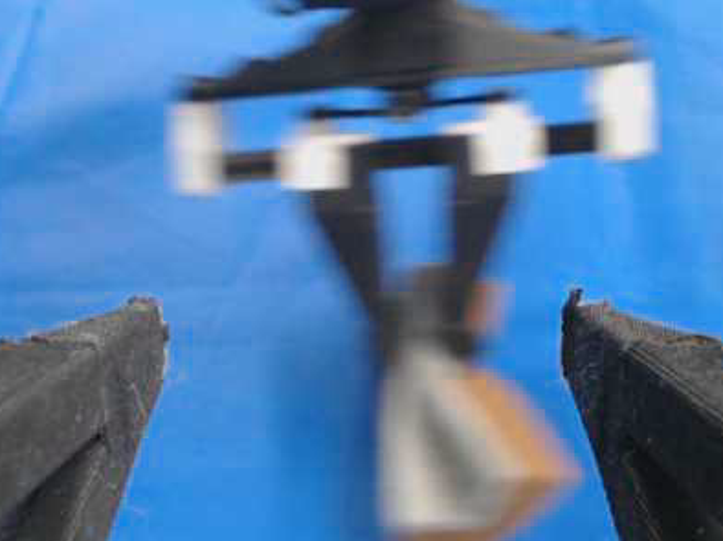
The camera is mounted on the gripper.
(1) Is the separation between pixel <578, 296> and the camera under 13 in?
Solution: No.
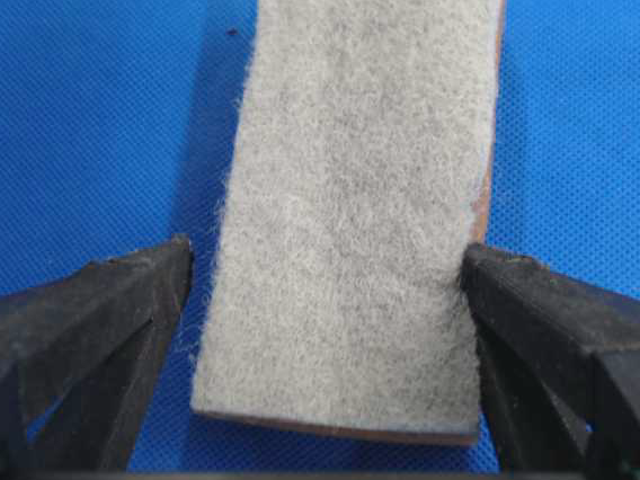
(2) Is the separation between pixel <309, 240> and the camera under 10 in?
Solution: Yes.
